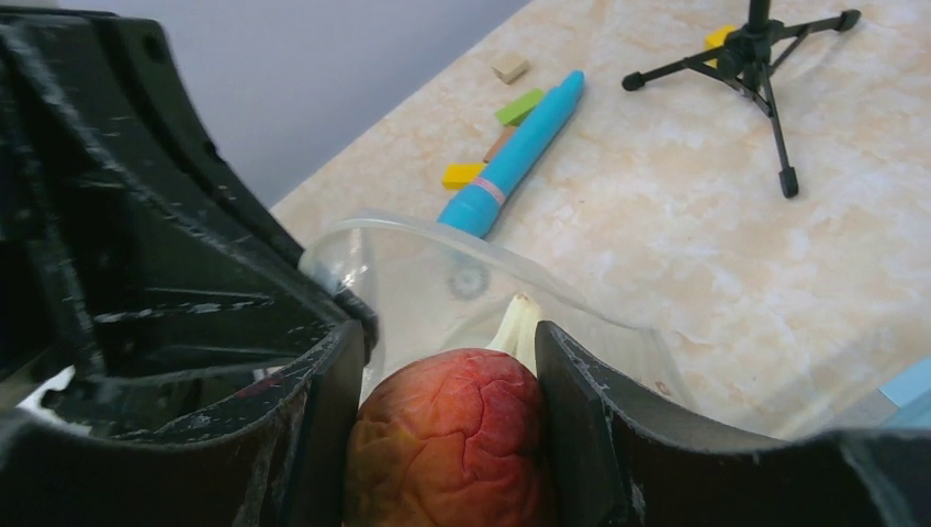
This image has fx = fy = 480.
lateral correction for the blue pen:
Right
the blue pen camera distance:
42.4 centimetres
